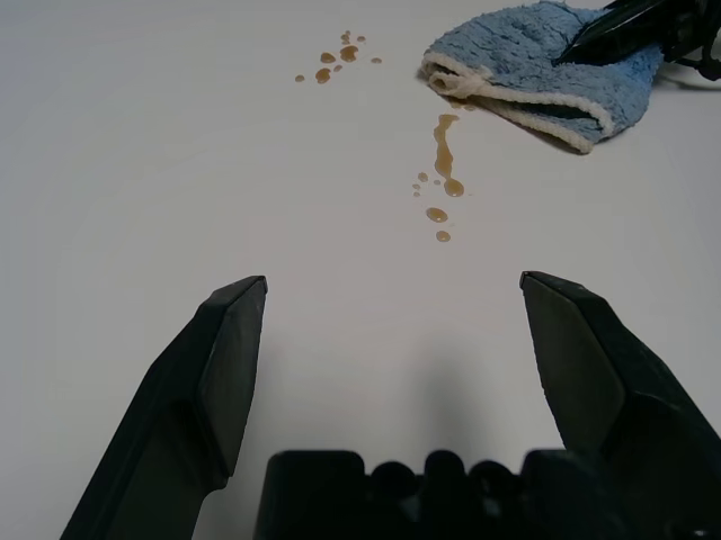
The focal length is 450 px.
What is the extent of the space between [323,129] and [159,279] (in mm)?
139

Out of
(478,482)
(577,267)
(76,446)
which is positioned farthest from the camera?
(577,267)

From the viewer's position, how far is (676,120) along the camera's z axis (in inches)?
12.29

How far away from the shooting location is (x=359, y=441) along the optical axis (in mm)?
165

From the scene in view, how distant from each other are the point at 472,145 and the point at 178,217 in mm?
179

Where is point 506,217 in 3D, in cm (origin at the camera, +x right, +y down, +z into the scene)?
(7.9, -2.9, 24.2)

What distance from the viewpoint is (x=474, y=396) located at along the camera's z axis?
17.7 cm

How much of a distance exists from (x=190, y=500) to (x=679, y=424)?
8.5 cm

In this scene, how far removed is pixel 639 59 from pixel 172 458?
372 millimetres

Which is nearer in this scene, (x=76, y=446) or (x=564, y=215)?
(x=76, y=446)

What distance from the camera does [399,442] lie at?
0.164 meters

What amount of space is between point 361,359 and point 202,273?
0.083 metres

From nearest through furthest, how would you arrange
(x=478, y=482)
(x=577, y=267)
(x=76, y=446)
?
(x=478, y=482) → (x=76, y=446) → (x=577, y=267)

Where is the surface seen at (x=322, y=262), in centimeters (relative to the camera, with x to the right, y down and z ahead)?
(-1.8, -0.4, 21.4)

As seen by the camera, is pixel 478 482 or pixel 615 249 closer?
pixel 478 482

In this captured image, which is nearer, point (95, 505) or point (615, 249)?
point (95, 505)

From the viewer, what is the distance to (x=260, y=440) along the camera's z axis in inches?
6.44

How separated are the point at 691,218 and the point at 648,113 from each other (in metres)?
0.107

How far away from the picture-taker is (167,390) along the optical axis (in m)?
0.079

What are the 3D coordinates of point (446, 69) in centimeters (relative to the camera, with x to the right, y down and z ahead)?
(6.1, -14.5, 31.7)

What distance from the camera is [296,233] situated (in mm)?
225

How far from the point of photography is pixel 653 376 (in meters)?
0.077

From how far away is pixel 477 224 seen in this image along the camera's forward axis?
0.237 metres
